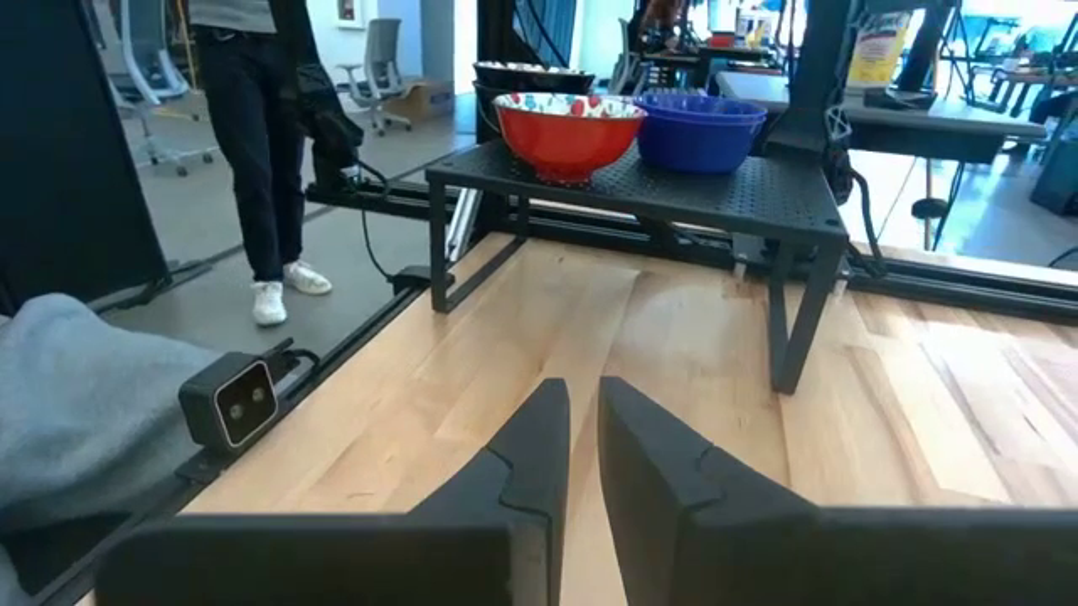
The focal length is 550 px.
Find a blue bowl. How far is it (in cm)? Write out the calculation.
Position in the image: (683, 145)
Endpoints: (700, 172), (701, 123)
Size in the image = √((701 - 700)² + (172 - 123)²) = 49 px
Real size ≈ 4.2 cm
Distance = focal length × real size / size in the image = 550 × 4.2 / 49 = 47.1 cm
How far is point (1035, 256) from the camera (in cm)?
272.6
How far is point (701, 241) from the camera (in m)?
0.66
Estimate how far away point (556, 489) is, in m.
0.07
